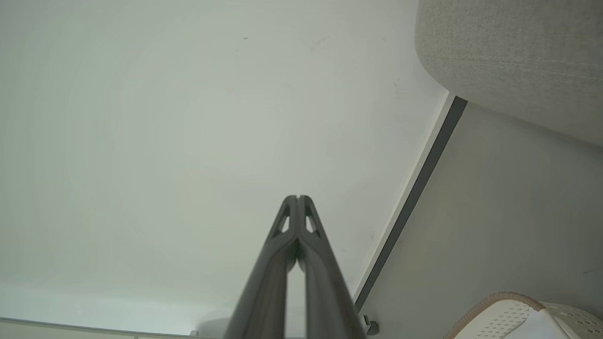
Depth reading at the basket @ column 499, row 303?
0.33 metres
Along the viewing direction, how far away is the spot at column 89, row 276?
0.85 metres
What distance separates the basket @ column 499, row 303 from the spot at column 164, row 249?
0.92 metres
